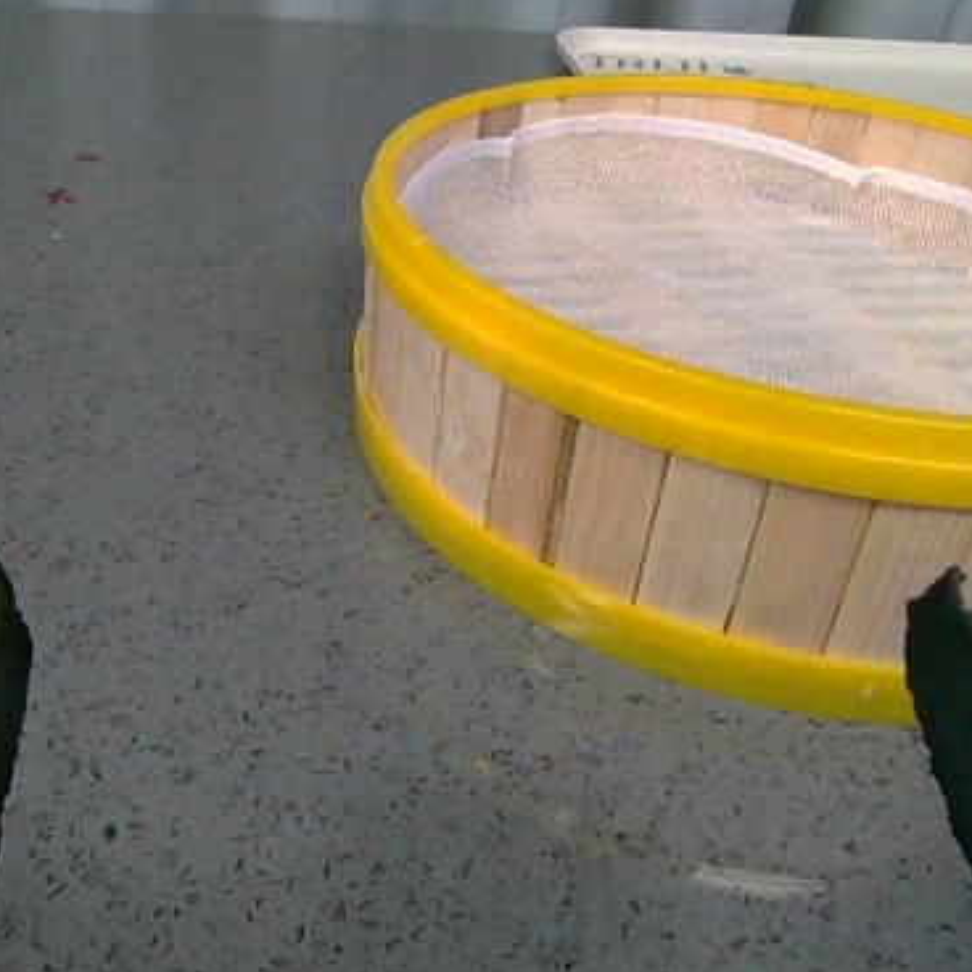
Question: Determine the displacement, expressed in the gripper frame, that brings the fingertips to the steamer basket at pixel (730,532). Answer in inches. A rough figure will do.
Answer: Move the gripper 2 inches to the right, 2 inches down and 3 inches forward.

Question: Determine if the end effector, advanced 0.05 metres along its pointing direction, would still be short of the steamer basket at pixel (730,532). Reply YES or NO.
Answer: YES

